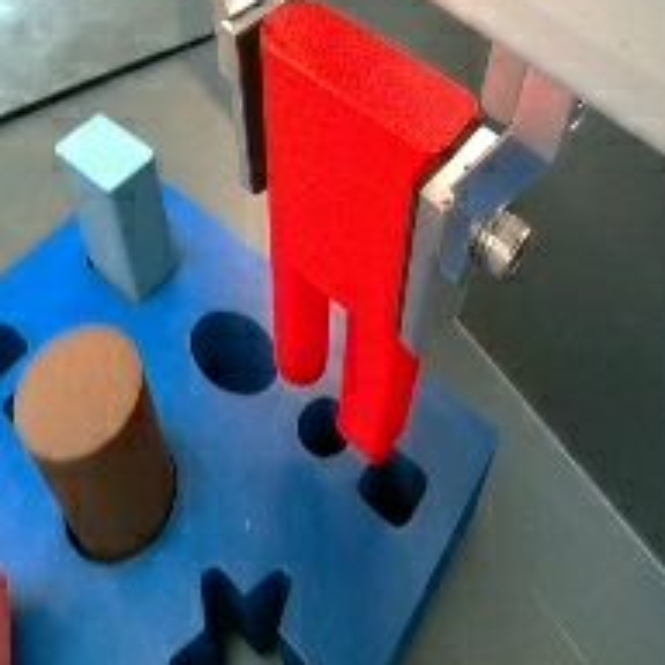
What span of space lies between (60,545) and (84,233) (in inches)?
4.49

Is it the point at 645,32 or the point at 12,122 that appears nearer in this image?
the point at 645,32

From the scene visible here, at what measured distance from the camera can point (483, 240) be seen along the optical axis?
109mm

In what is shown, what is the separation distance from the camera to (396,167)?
11.5cm

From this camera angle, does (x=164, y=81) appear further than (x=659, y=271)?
Yes

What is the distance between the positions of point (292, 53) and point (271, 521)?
12.9 cm

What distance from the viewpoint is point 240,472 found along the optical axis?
0.694 ft

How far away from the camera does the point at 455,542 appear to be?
0.224m

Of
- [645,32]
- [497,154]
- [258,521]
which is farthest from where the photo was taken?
[258,521]

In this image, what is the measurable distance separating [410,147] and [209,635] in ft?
0.480

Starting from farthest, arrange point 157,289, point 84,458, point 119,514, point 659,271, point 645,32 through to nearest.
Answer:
point 157,289
point 659,271
point 119,514
point 84,458
point 645,32

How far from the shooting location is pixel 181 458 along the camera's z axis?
214 mm

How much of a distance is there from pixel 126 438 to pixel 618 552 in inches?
8.61

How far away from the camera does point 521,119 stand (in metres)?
0.097

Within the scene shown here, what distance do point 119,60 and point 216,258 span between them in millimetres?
259

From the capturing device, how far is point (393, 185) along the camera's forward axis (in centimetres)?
11.8

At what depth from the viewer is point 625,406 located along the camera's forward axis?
0.250 m

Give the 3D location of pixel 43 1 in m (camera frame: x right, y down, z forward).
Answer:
(-0.234, -0.201, 0.429)

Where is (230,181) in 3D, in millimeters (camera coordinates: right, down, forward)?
(-73, -80, 382)

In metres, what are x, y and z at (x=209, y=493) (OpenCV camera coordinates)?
(-0.047, 0.047, 0.207)

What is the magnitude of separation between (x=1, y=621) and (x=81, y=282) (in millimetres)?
132

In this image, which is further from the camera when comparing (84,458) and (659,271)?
(659,271)

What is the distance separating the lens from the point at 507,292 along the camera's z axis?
291mm
